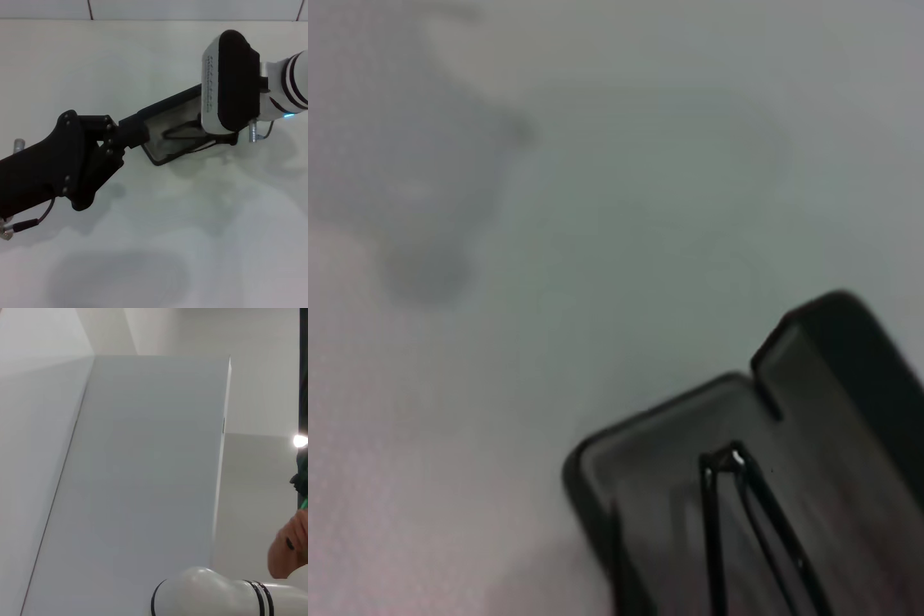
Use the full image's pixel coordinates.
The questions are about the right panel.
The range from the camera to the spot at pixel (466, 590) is 17 centimeters.
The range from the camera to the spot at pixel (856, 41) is 27 centimeters.
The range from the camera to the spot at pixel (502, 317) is 19 centimeters.
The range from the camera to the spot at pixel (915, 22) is 28 centimeters.
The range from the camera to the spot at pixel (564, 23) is 23 centimeters.
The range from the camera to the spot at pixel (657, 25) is 24 centimeters.
